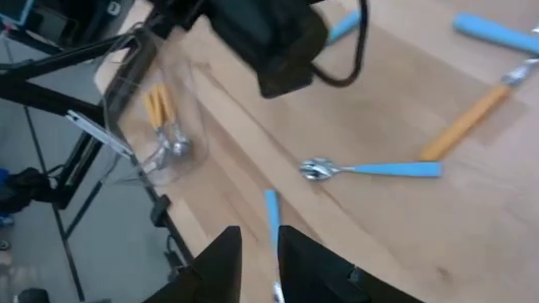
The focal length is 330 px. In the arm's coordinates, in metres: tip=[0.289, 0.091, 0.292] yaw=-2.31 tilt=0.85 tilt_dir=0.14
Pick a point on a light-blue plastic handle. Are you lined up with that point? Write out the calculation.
Light-blue plastic handle: at (415, 169)
Going straight down, the gripper lands at: (431, 232)
Gap right in the image ≈ -0.009 m
Gap up in the image ≈ 0.066 m
Image right, in the arm's axes = (cos(yaw), sin(yaw)) = (cos(-2.31), sin(-2.31)) = (-0.674, -0.739)
Image up, in the arm's axes = (-sin(yaw), cos(yaw)) = (0.739, -0.674)
Move = gap right × image right + gap up × image up = -0.009 × (-0.674, -0.739) + 0.066 × (0.739, -0.674) = (0.055, -0.038) m
New position = tip + move = (0.289, 0.091) + (0.055, -0.038) = (0.344, 0.053) m
Distance to move = √(0.055² + (-0.038)²) = 0.067 m
Lined up (within 0.02 m)? 0.067 ≥ 0.02, so no
